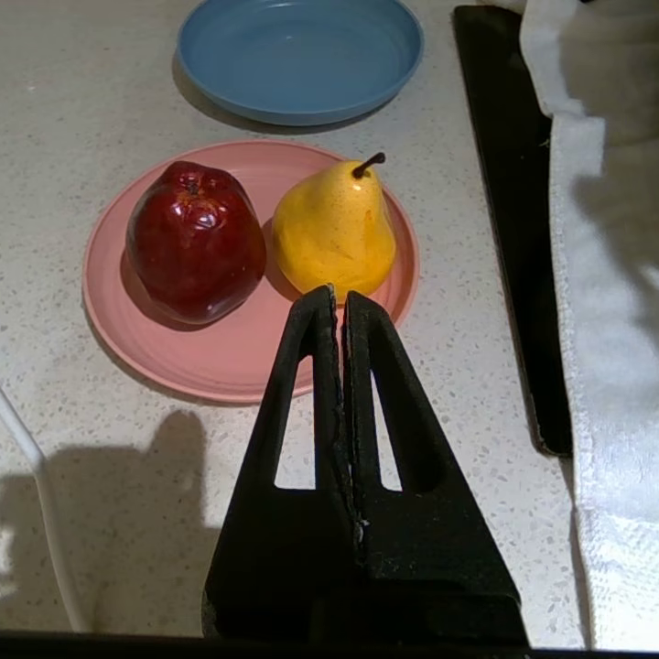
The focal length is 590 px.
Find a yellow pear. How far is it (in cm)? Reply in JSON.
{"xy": [334, 248], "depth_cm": 28.5}
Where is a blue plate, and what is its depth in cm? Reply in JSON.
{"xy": [297, 62], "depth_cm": 45.3}
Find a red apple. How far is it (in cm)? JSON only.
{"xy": [196, 250], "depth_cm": 26.4}
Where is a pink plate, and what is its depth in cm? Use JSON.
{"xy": [209, 360], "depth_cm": 30.3}
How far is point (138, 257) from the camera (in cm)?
27.3
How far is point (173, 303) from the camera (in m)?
0.28
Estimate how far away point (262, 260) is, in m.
0.29
